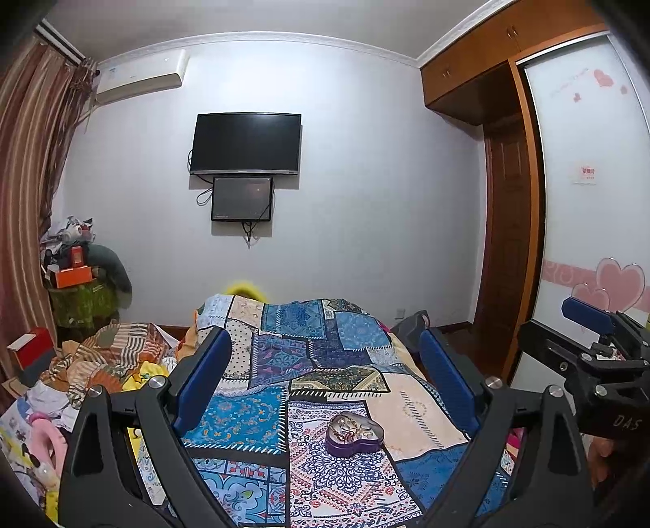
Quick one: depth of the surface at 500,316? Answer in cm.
Approx. 173.0cm
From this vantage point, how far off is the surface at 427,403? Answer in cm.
Approx. 47.1cm
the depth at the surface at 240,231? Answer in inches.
Approx. 63.1in
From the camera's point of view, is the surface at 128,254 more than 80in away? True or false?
False
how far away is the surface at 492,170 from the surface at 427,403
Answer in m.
Approx. 2.199m
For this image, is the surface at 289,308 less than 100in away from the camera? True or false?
True
